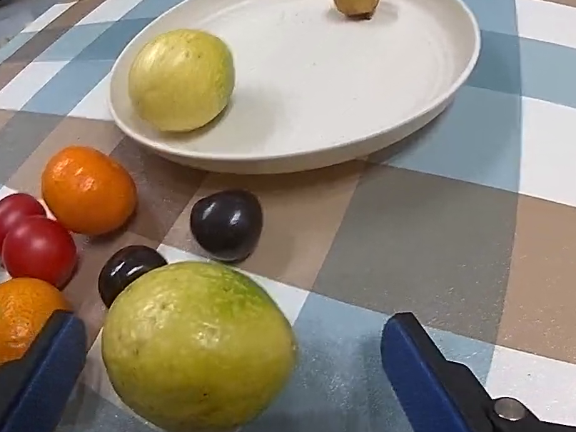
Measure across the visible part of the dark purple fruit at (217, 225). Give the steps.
True size ≈ 2.5 cm
Opposite edges: (190, 225), (262, 225)
Size in the image = 262 - 190 = 72 px
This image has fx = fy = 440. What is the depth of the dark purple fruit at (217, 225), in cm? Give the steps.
Depth = focal length * true size / size in the image = 440 * 2.5 / 72 = 15.3 cm
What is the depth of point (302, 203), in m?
0.17
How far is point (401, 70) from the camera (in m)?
0.20
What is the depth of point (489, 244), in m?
0.14
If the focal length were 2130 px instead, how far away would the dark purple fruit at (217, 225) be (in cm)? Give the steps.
Depth = focal length * true size / size in the image = 2130 * 2.5 / 72 = 74.0 cm
